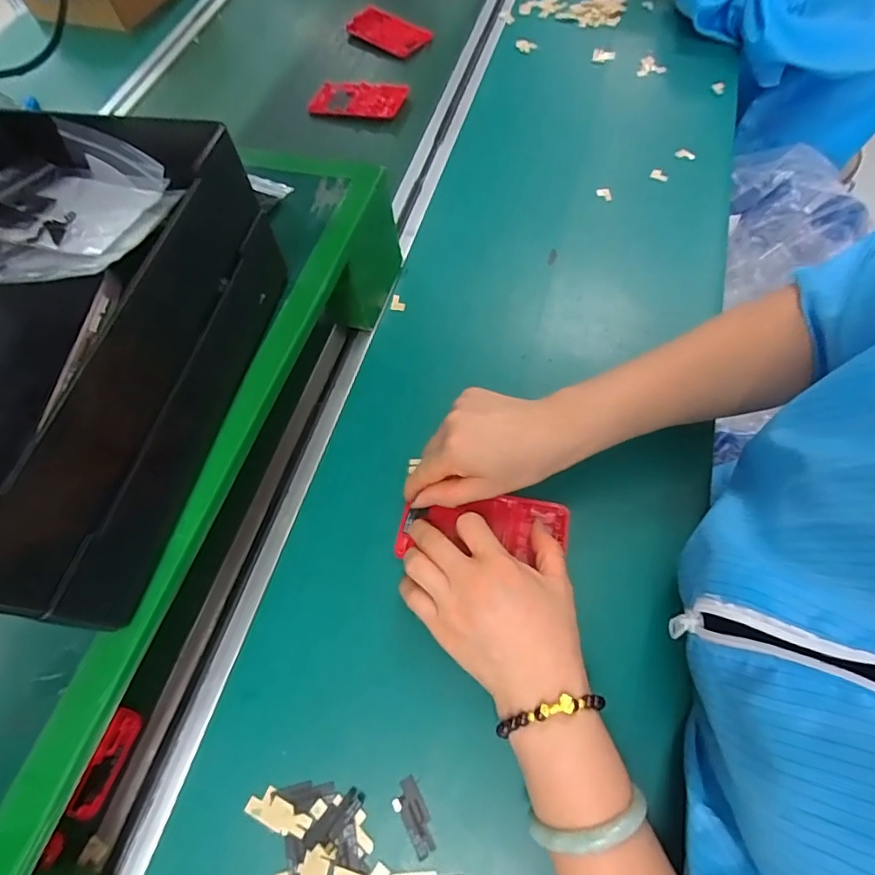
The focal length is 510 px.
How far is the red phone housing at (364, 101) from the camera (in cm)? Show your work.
Edges: (312, 98), (404, 103)
Real span ≈ 11.9 cm
Apparent span = √((404 − 312)² + (103 − 98)²) = 92 px
Depth = focal length × real span / apparent span = 510 × 11.9 / 92 = 66.0 cm
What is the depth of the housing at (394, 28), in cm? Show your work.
Edges: (353, 15), (424, 47)
Real span ≈ 11.1 cm
Apparent span = √((424 − 353)² + (47 − 15)²) = 78 px
Depth = focal length × real span / apparent span = 510 × 11.1 / 78 = 72.6 cm
